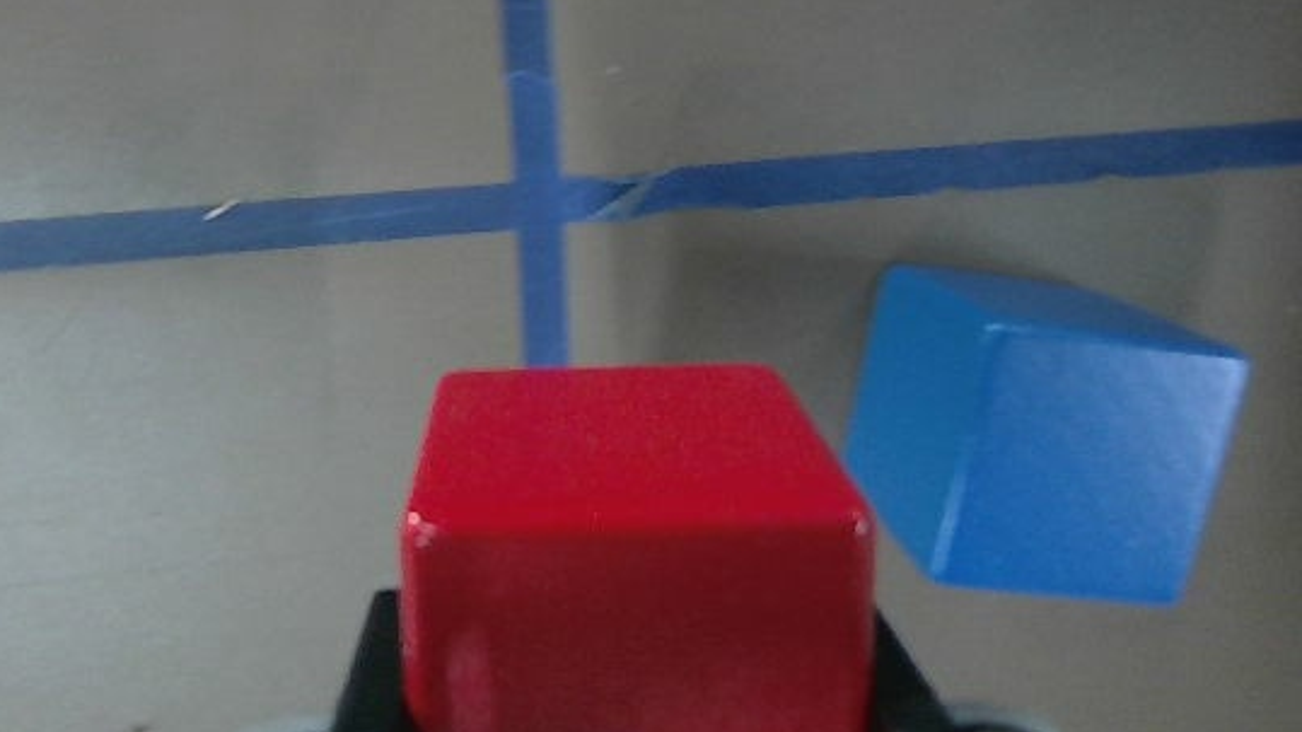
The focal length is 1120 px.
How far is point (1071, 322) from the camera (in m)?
0.20
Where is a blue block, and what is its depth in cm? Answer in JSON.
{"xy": [1042, 428], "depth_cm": 19.4}
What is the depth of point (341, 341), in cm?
23.4
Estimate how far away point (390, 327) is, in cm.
23.5
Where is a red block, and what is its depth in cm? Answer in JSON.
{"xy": [638, 544], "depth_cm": 12.5}
